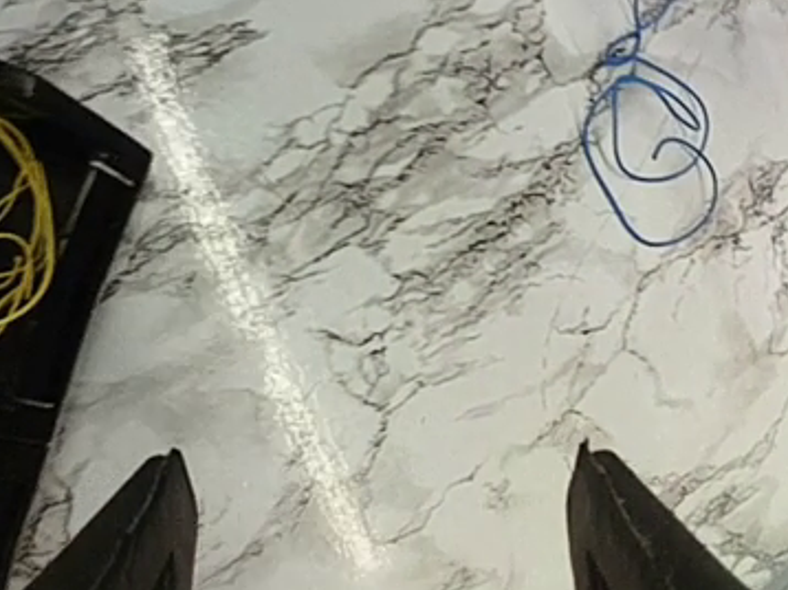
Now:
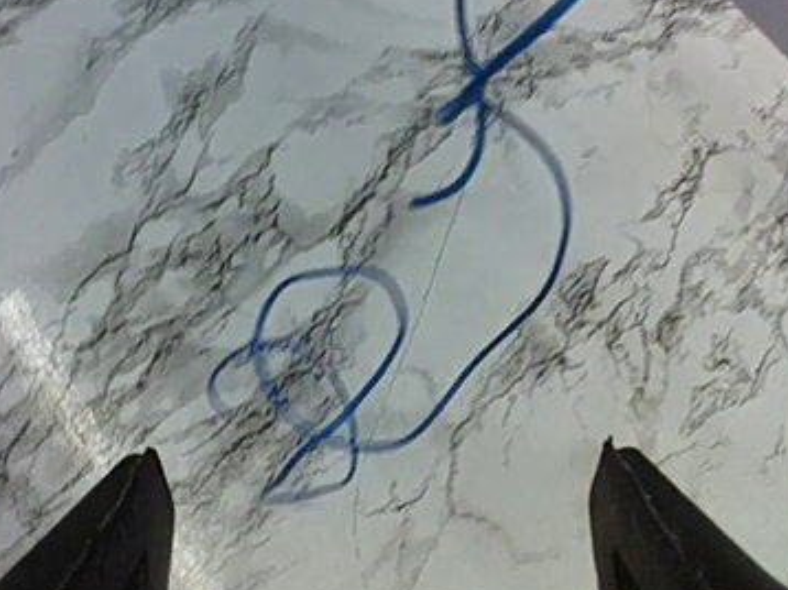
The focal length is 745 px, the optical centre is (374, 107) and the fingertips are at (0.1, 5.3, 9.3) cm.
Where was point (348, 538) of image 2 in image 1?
[541, 348]
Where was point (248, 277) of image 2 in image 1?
[510, 98]
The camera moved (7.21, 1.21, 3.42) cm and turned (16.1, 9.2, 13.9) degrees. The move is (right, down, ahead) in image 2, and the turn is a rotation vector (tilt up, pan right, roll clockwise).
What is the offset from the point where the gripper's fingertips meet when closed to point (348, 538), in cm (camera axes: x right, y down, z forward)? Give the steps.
In image 1: (541, 348)
Lens distortion: too large to triangulate
Depth by eye ~ 25.9 cm
Right of the camera ~ -1.0 cm
Down from the camera ~ 16.9 cm
Offset = (right, down, depth) - fingertips = (-1.0, 16.9, 25.9) - (0.1, 5.3, 9.3) = (-1.1, 11.6, 16.6) cm
Between the fingers? no
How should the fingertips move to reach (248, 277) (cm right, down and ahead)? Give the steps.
In image 1: (510, 98)
Lens distortion: small
With the camera's turn undone = (510, 98) rotated by (-16.1, -9.2, -13.9) degrees = (411, 290)
Parallax in x = 411 - 248 = 163 px
Pixels from centre = 411 - 374 = 37 px
Depth = (focal length * move right - pixels from centre * move ahead) / parallax = (745 * 7.21 - 37 * 3.42) / 163 = (5371.45 - 126.54) / 163 = 5244.91 / 163 = 32.2 cm
Right of the camera ~ -5.6 cm
Down from the camera ~ 7.5 cm
Offset = (right, down, depth) - fingertips = (-5.6, 7.5, 32.2) - (0.1, 5.3, 9.3) = (-5.7, 2.2, 22.9) cm
Between the fingers? no
